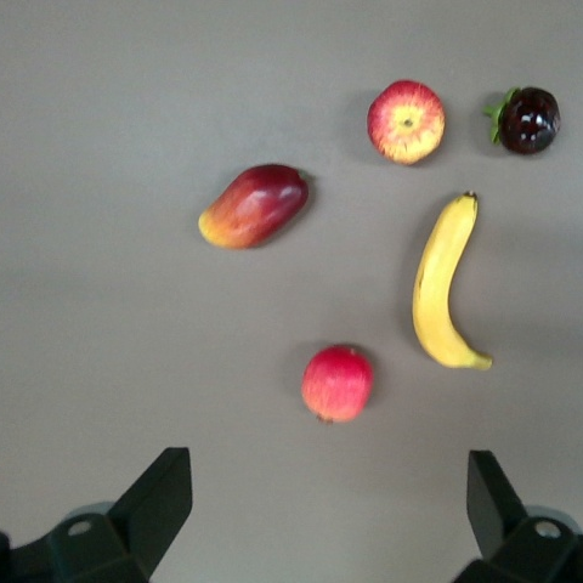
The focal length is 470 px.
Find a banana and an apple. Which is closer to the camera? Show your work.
Banana: pixel (440, 339), depth ≈ 49.9 cm
Apple: pixel (407, 118), depth ≈ 42.7 cm
Comparison: 42.7 < 49.9
Closer: apple
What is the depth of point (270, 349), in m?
0.554
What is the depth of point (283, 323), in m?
0.545
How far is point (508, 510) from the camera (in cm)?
11.6
